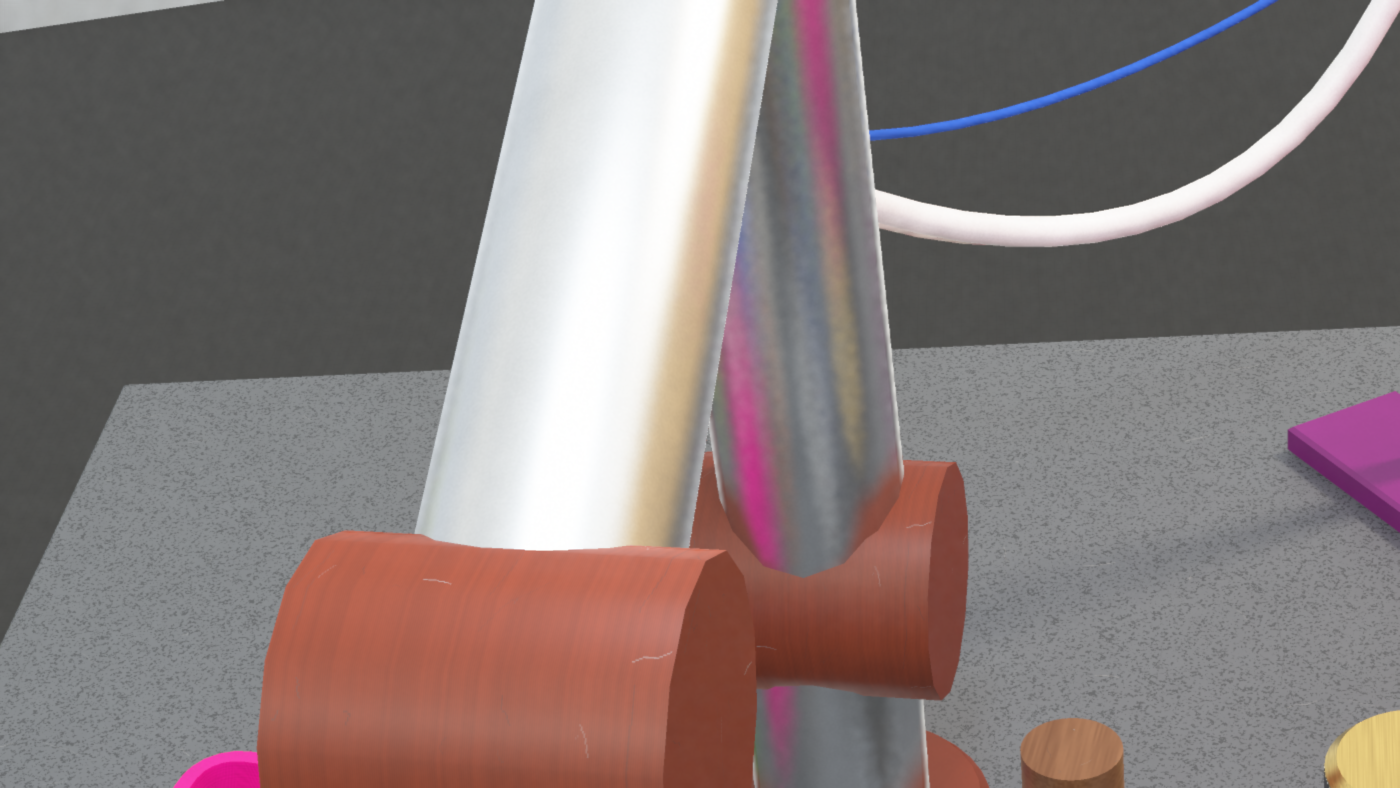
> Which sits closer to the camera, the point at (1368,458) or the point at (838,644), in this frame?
the point at (838,644)
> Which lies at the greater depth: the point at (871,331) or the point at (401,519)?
the point at (401,519)
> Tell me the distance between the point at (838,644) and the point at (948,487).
0.07 meters
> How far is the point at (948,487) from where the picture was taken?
1.11 meters
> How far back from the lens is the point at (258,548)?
1.45 meters
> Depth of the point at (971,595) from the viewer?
1.36 meters
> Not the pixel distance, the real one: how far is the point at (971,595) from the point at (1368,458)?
0.20 meters
